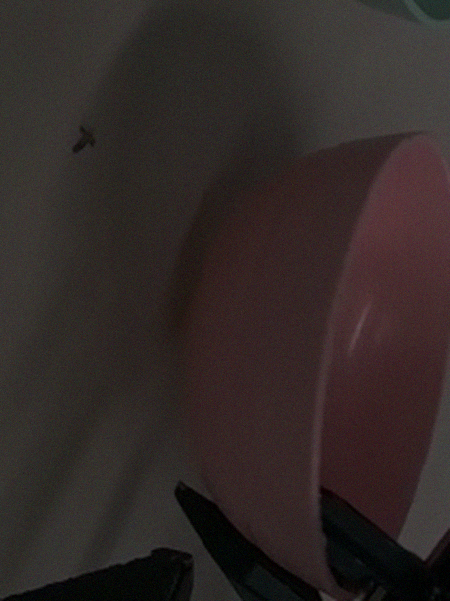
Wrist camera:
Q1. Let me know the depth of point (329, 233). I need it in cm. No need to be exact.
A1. Approximately 21cm.

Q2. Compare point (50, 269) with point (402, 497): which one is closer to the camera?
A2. Point (50, 269) is nearer the lens.

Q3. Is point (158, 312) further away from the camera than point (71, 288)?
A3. yes

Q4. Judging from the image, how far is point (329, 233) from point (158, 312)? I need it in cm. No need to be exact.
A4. My estimate is 8cm.

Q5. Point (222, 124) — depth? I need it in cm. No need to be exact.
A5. 27cm, roughly.

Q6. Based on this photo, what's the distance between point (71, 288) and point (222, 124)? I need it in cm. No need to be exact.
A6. 8cm or so.

